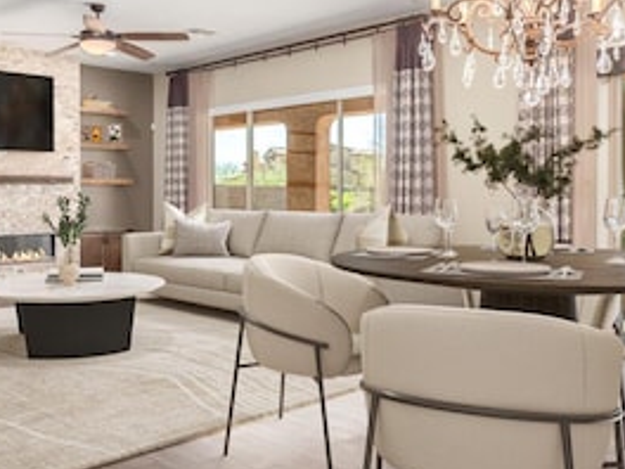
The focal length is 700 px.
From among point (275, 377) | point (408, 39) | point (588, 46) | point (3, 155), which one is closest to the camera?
point (275, 377)

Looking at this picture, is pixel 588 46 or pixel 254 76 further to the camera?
pixel 254 76

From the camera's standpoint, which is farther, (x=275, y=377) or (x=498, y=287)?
(x=275, y=377)

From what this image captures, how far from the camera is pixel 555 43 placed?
3022 millimetres

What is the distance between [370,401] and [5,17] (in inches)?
213

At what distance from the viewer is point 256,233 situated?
638 cm

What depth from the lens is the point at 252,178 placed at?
774 cm

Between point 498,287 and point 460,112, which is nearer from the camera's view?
point 498,287

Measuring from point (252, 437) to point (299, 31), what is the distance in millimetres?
4475

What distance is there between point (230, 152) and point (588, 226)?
13.7 feet

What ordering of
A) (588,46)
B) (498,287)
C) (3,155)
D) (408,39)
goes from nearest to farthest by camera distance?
(498,287) < (588,46) < (408,39) < (3,155)

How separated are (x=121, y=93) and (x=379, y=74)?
3.64 m

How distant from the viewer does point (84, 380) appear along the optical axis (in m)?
3.71

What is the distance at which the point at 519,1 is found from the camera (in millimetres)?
2903

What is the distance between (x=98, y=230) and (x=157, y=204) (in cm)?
82

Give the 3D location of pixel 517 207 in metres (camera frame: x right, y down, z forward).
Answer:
(0.77, -0.11, 2.81)

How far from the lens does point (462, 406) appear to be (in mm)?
1564

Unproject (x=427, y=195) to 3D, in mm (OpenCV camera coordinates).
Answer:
(899, -332, 5827)

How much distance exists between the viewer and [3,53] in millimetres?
6815

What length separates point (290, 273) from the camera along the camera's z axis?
9.22 ft

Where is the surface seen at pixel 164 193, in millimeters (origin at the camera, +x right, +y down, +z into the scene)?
(-1812, -513, 8340)

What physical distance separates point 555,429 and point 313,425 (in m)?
1.78

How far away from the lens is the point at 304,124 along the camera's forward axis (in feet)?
23.6
